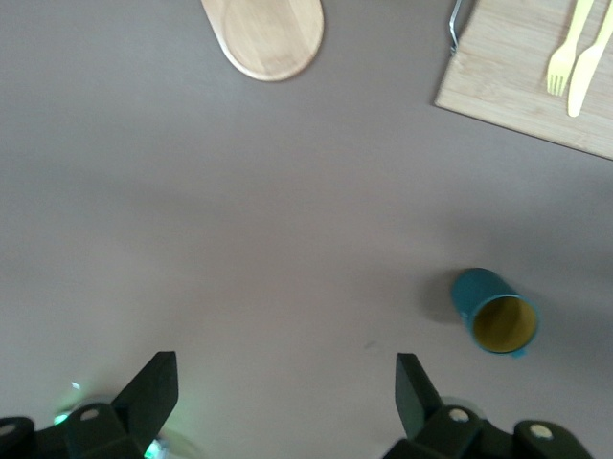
> How wide do my fingers need to spread to hold the cup? Measure in inches. Tell me briefly.
The real width of the cup is roughly 3.1 inches.
> Could you estimate how far the cup is from the camera? Measure in inches. Tell me briefly.
The depth of the cup is 20.3 inches.
